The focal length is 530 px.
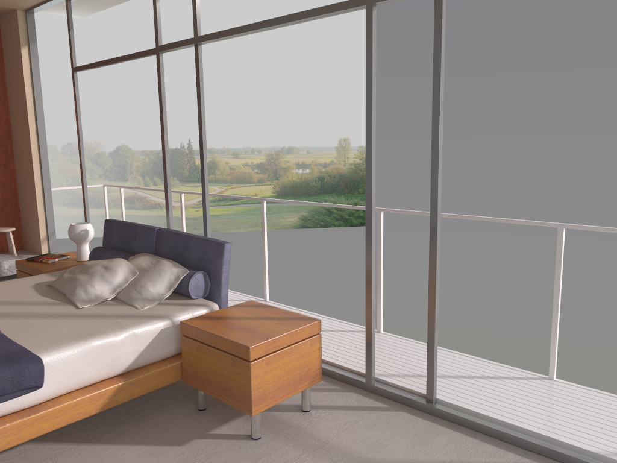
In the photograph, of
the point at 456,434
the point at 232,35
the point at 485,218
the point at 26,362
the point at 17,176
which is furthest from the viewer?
the point at 17,176

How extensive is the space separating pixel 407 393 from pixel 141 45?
2203cm

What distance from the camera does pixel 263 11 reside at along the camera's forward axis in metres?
22.6

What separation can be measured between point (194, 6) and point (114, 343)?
2678 mm

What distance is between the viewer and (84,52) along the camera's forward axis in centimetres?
2185

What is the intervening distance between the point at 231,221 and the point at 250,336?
833 inches

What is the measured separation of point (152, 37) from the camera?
72.6 feet

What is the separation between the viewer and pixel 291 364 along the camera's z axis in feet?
9.86

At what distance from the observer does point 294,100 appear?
2333 cm

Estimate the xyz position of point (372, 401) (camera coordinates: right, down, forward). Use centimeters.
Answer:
(40, 106, 333)

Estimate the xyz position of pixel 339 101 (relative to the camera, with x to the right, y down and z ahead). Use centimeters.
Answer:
(137, -574, 2360)

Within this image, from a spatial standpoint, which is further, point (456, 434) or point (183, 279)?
point (183, 279)

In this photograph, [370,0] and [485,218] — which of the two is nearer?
[370,0]

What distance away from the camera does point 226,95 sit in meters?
22.9

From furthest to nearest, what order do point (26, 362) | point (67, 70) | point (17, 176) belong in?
point (67, 70) > point (17, 176) > point (26, 362)

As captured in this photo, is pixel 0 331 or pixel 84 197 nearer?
pixel 0 331

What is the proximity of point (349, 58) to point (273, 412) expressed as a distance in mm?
22014

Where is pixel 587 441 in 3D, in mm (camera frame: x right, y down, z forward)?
(1422, 1069, 2720)

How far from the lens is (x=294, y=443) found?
9.47ft

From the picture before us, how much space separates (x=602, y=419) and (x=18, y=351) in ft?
10.3

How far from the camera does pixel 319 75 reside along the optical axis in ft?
76.5

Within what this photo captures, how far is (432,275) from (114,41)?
22279 millimetres

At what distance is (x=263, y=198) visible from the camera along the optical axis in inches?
198
